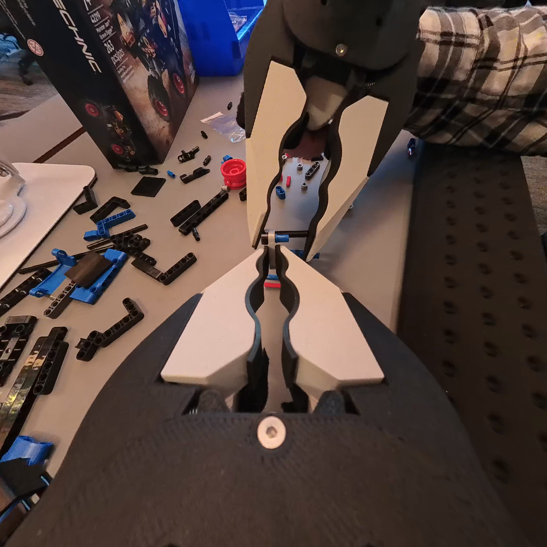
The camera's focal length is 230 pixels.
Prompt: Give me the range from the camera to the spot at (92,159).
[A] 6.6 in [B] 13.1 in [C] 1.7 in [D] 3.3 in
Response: B

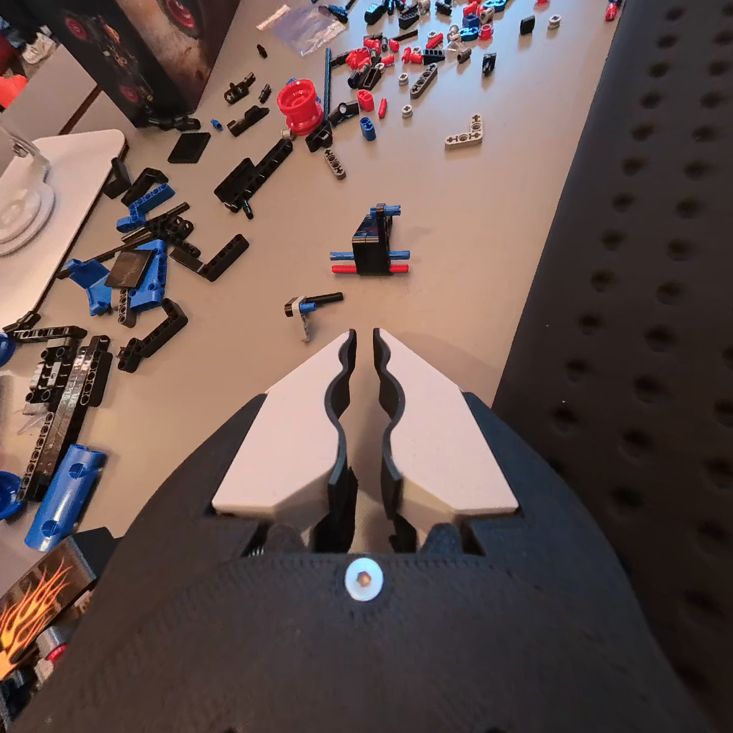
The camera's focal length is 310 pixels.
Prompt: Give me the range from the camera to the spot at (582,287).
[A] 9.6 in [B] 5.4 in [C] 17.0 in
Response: B

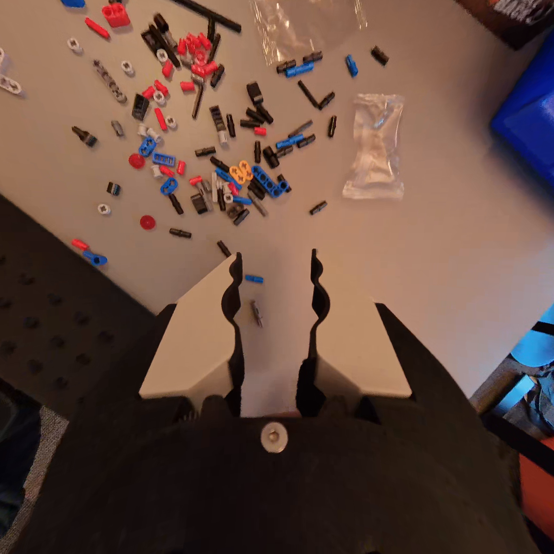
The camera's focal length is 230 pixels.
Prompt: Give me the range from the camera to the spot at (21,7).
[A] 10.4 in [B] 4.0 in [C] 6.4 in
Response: C

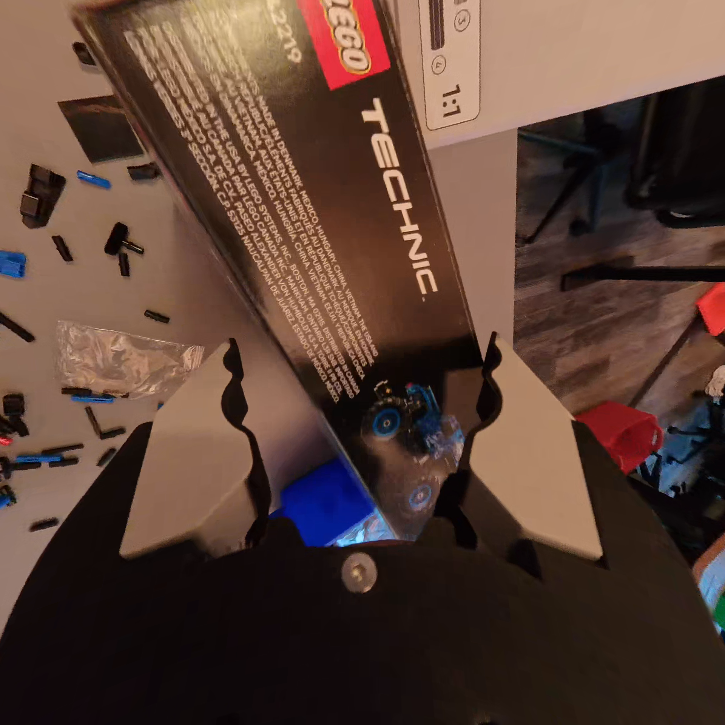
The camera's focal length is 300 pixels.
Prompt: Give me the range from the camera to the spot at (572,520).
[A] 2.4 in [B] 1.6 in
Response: A

